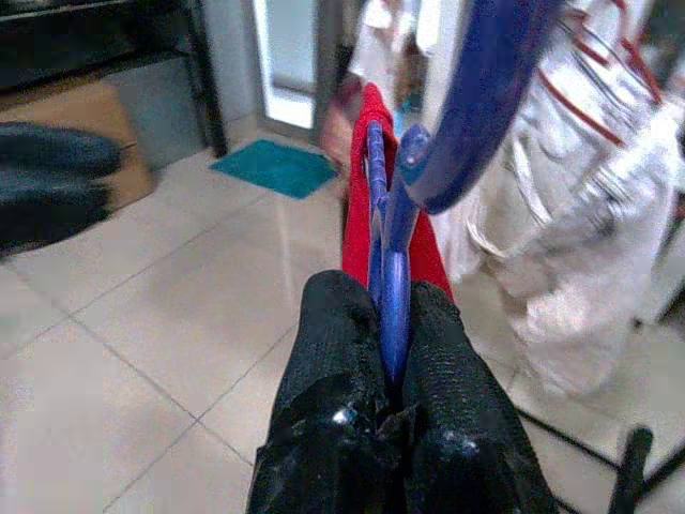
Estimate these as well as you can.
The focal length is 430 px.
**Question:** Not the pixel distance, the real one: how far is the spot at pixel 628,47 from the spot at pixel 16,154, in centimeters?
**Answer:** I get 54.7 centimeters.

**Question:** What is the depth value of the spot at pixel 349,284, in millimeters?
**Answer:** Roughly 78 millimeters.

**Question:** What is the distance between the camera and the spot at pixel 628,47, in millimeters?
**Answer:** 456 millimeters, roughly.

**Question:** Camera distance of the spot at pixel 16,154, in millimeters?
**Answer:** Somewhere near 154 millimeters.

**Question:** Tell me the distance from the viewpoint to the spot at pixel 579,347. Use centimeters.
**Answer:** Estimated at 54.4 centimeters.

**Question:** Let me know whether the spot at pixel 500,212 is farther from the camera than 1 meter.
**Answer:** no

